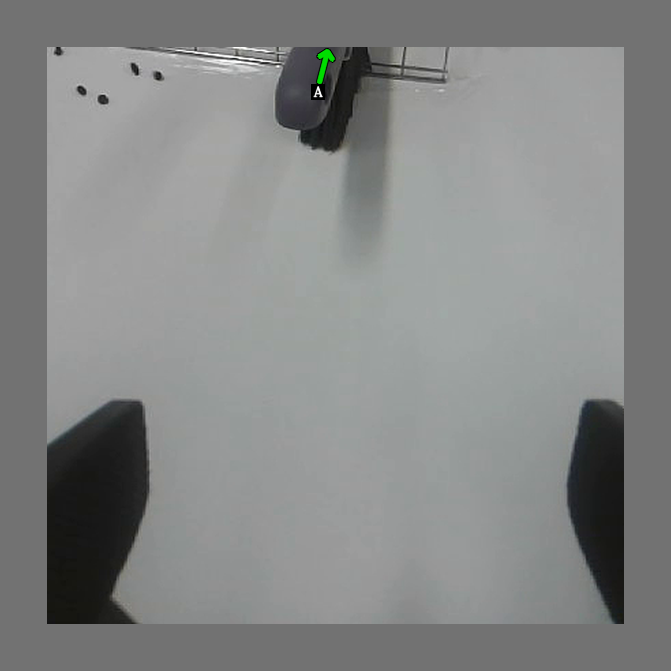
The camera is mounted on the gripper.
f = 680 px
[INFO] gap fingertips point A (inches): 12
